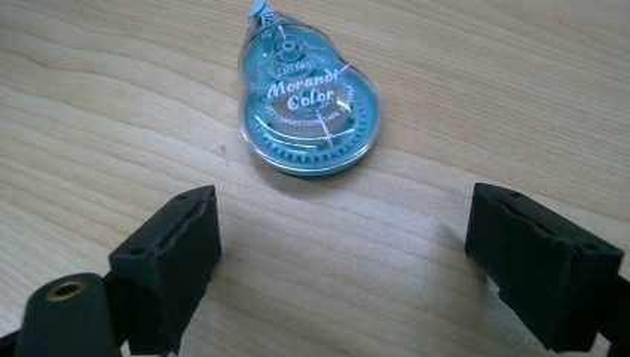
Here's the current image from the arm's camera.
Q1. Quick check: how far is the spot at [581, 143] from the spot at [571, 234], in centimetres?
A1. 8.6cm

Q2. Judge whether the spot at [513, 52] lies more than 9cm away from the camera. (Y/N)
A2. Y

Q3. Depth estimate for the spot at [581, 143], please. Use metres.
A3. 0.123m

